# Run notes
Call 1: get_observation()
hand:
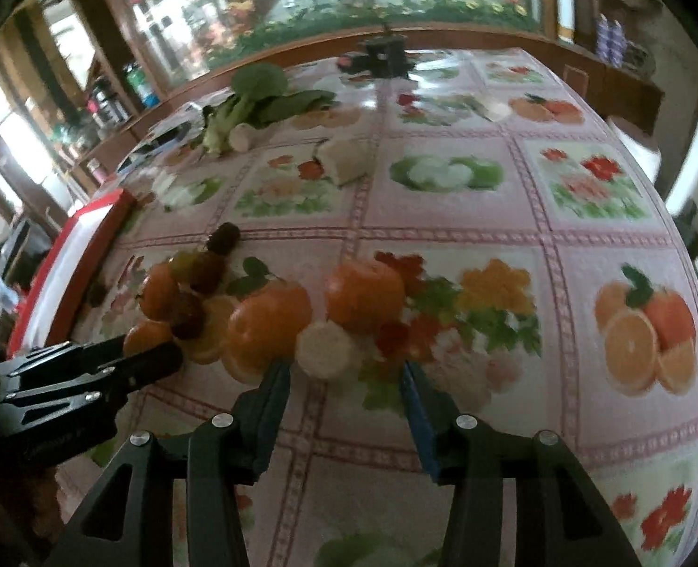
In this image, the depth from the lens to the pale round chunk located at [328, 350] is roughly 4.4 inches.
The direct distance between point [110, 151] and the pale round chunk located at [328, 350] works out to 70.4 inches.
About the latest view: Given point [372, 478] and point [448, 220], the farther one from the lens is point [448, 220].
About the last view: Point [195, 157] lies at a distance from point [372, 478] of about 15.3 inches.
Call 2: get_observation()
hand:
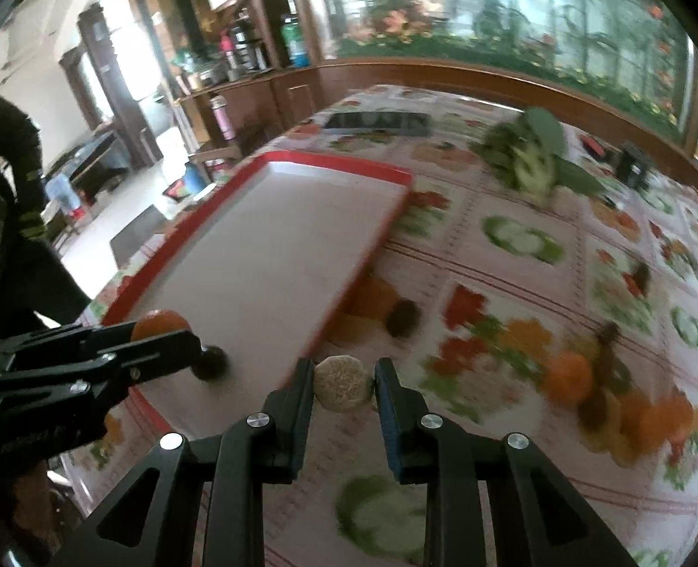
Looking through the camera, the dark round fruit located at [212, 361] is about 6.9 inches away.
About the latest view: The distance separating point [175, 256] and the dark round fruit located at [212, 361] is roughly 6.1 inches.
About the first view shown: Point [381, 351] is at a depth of 5.3 inches.
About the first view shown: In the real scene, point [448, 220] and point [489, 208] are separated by 1.2 inches, point to point.
